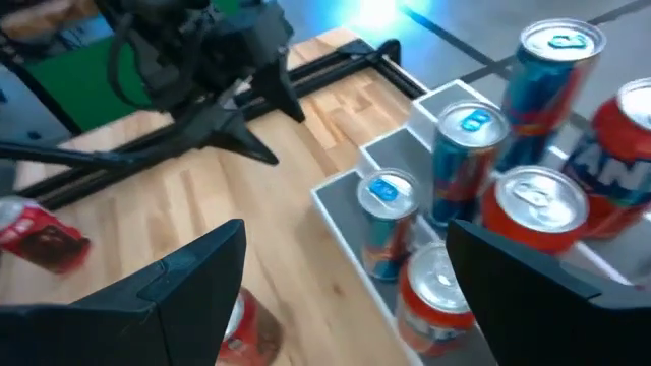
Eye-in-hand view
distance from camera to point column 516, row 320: 3.0 in
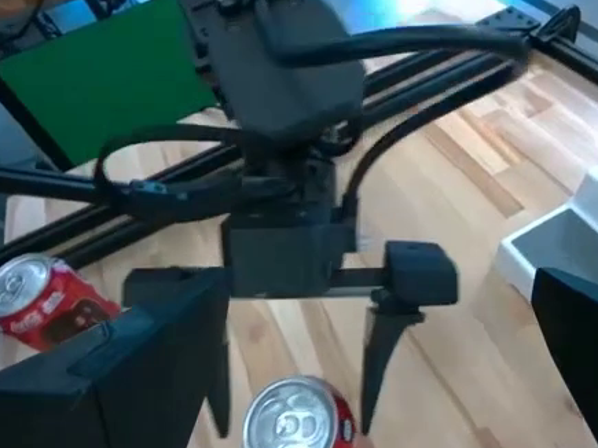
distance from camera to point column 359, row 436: 10.4 in
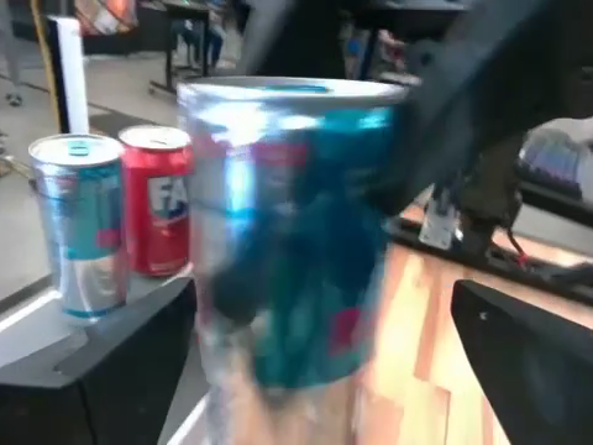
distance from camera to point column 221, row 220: 3.3 in
